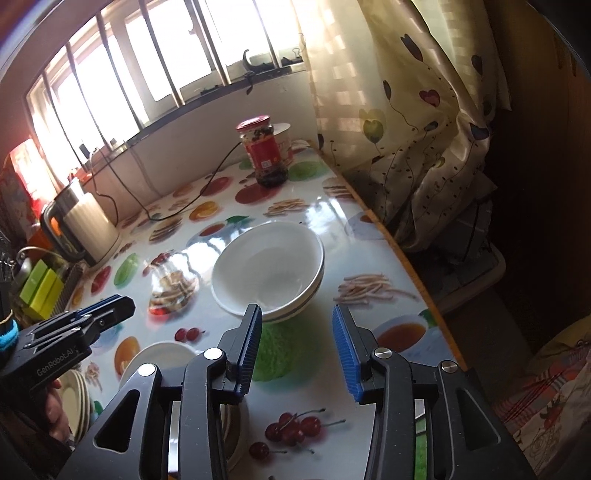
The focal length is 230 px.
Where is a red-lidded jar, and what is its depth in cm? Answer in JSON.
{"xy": [257, 137], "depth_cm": 36.1}
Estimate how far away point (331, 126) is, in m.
0.466
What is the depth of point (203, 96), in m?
0.465
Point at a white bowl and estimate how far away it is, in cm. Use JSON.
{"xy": [272, 267], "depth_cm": 24.0}
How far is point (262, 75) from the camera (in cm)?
45.9
